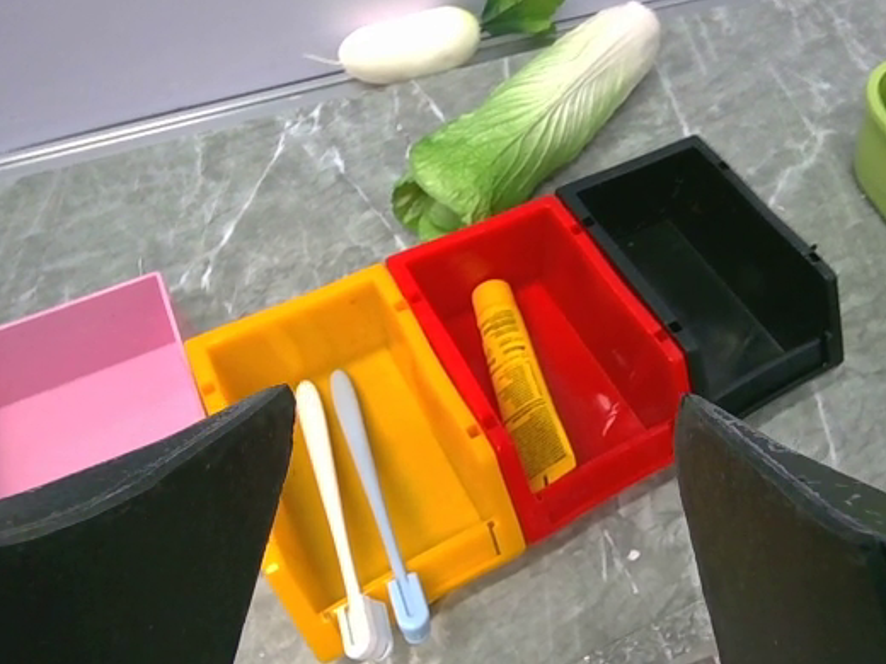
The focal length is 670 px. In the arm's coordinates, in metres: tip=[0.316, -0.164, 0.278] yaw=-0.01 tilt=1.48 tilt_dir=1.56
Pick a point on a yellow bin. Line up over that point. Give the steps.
Yellow bin: pixel (452, 515)
Going straight down, the gripper lands at: (472, 626)
Offset right in the picture ~ -0.015 m
Offset up in the picture ~ 0.059 m
Picture right, in the arm's axes = (cos(yaw), sin(yaw)) = (cos(-0.01), sin(-0.01)) = (1.000, -0.010)
Picture up, in the arm's axes = (-sin(yaw), cos(yaw)) = (0.010, 1.000)
Move = offset right * picture right + offset up * picture up = -0.015 * (1.000, -0.010) + 0.059 * (0.010, 1.000) = (-0.014, 0.059) m
Goal = tip + move = (0.316, -0.164) + (-0.014, 0.059) = (0.302, -0.105) m
Length of the move = sqrt((-0.014)**2 + 0.059**2) = 0.061 m
Lined up before the move (within 0.02 m)? 0.061 >= 0.02, so no
